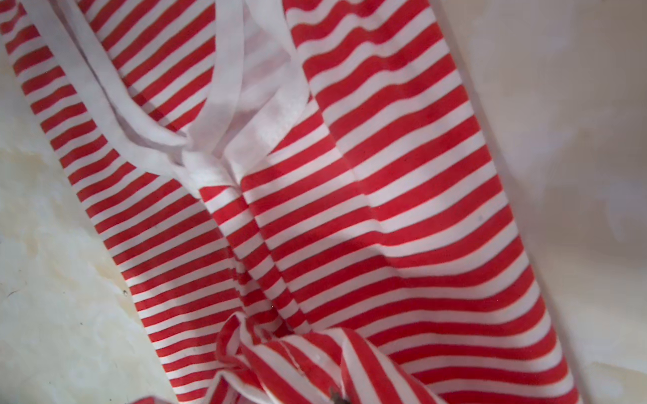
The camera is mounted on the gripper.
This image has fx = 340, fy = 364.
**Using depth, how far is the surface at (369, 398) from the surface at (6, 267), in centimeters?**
32.7 centimeters

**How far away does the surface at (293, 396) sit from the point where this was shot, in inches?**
4.0 inches

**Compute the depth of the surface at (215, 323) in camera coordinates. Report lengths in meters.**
0.178 meters

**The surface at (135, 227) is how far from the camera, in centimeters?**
19.0 centimeters

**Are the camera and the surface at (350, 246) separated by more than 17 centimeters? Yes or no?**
No

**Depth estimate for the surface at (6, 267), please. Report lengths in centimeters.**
28.6 centimeters

